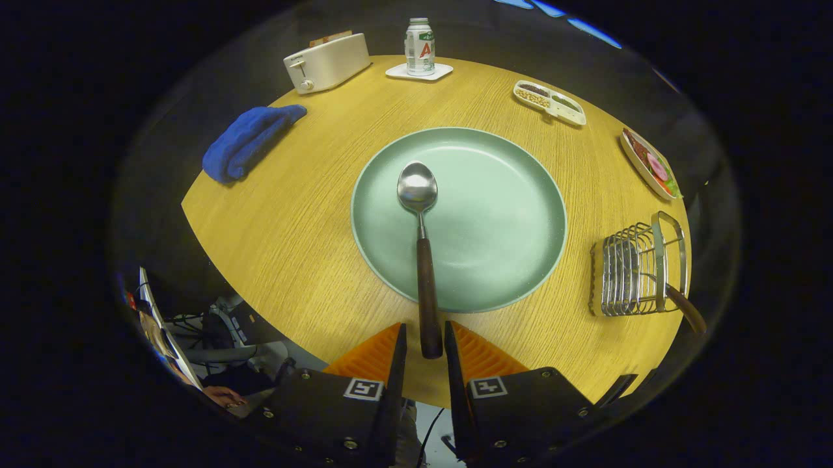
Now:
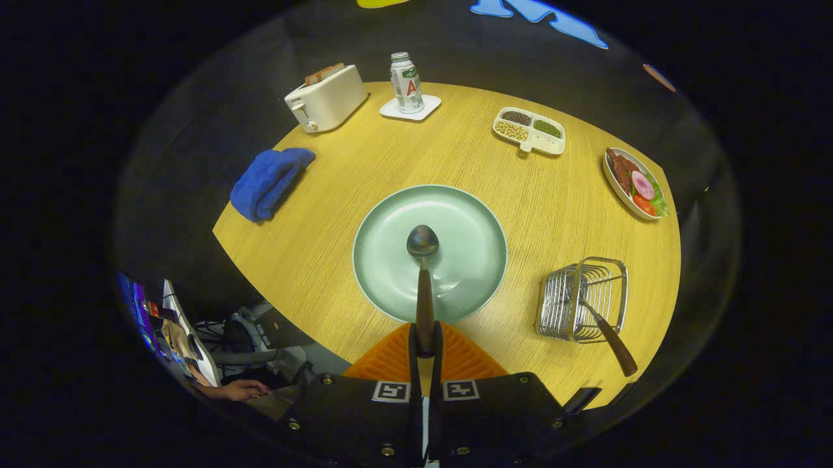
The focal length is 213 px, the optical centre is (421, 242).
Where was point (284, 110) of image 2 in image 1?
[280, 77]
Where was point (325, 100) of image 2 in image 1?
[327, 58]
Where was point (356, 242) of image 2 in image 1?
[356, 192]
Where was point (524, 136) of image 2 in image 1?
[547, 104]
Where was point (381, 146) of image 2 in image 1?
[388, 99]
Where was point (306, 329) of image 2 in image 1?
[278, 321]
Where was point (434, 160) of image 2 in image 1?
[453, 113]
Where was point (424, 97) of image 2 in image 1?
[436, 64]
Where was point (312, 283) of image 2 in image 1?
[288, 254]
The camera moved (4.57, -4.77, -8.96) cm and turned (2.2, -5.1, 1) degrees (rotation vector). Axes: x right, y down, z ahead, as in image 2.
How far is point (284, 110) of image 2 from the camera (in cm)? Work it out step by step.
In image 1: (280, 77)
Lens distortion: too large to triangulate
Estimated depth ≈ 53.9 cm
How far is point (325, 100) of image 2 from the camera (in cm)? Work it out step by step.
In image 1: (327, 58)
Lens distortion: too large to triangulate
Estimated depth ≈ 35.2 cm
